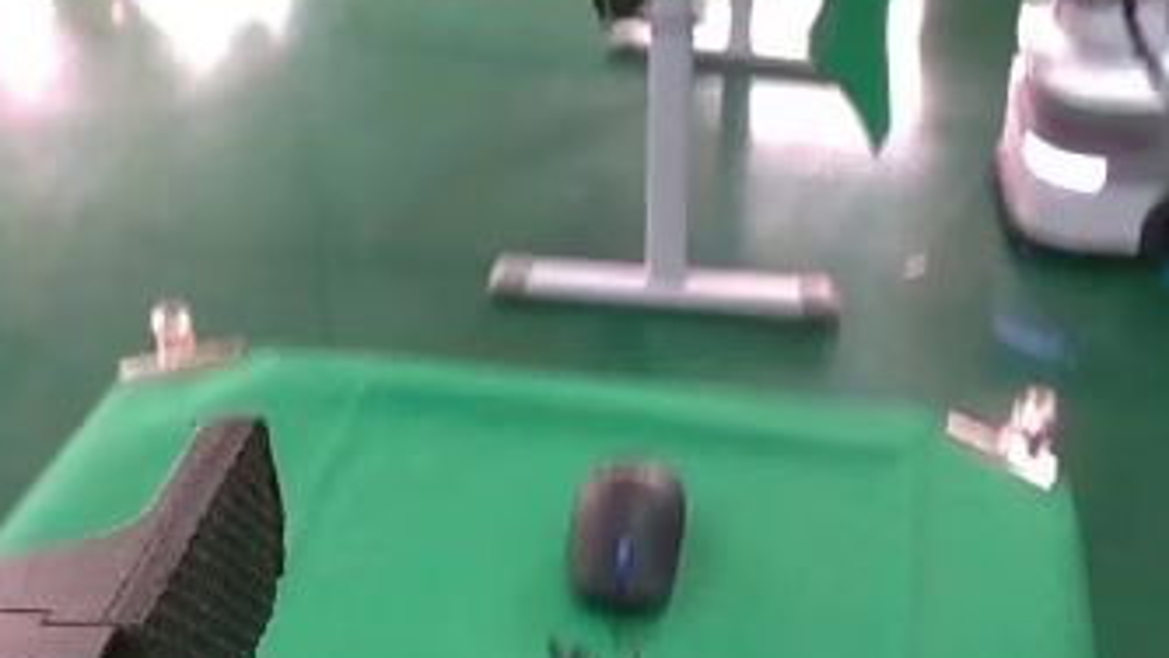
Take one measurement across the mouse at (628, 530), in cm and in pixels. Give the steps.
Physical size ≈ 8.4 cm
Endpoints: (616, 614), (638, 461)
Size in pixels = √((638 - 616)² + (614 - 461)²) = 155 px
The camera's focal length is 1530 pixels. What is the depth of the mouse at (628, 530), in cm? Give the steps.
Distance from the camera = focal length · physical size / size in pixels = 1530 · 8.4 / 155 = 82.9 cm
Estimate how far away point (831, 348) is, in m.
2.243
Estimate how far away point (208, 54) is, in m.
3.044
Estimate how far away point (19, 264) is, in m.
2.387
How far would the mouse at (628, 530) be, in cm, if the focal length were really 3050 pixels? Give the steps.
Distance from the camera = focal length · physical size / size in pixels = 3050 · 8.4 / 155 = 165.3 cm
